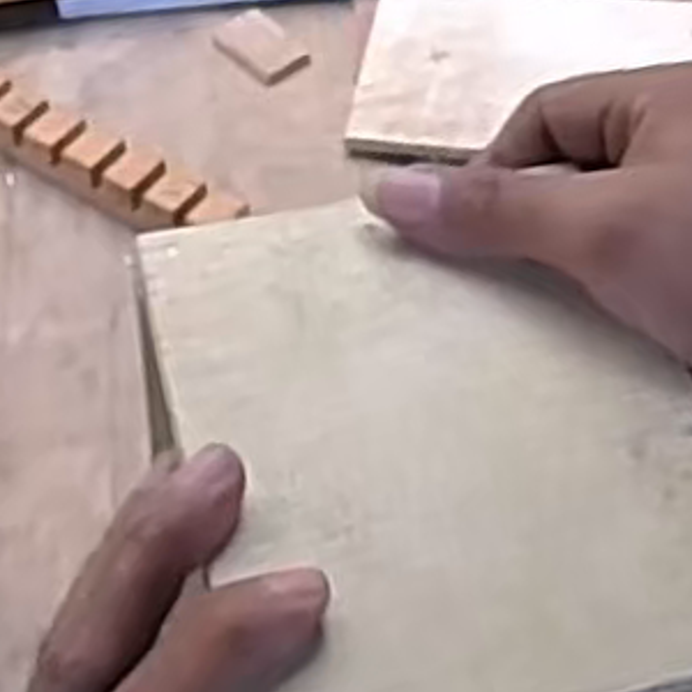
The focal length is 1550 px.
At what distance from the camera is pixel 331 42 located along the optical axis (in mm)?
1145

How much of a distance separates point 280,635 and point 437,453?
62 millimetres

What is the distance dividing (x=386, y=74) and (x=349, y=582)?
0.802m

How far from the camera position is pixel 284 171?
1062 mm

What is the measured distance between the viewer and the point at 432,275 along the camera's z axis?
1.303 feet

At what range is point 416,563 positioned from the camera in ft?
1.129

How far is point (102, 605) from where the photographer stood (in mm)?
333

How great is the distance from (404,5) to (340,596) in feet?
2.814

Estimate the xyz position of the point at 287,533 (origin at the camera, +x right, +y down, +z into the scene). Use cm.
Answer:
(-1.3, 4.1, 34.9)

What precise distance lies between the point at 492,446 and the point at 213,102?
774 millimetres

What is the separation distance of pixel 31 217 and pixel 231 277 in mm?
669

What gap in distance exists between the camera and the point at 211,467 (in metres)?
0.344

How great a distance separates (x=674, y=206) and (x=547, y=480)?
0.073 meters

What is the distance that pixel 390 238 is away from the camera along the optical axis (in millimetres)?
407

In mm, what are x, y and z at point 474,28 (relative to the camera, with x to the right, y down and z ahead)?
(94, -232, 1122)

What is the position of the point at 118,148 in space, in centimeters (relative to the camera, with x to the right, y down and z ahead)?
(-15.3, -13.2, 103.5)

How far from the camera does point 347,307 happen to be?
390 mm

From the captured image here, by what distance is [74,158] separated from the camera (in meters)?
1.032
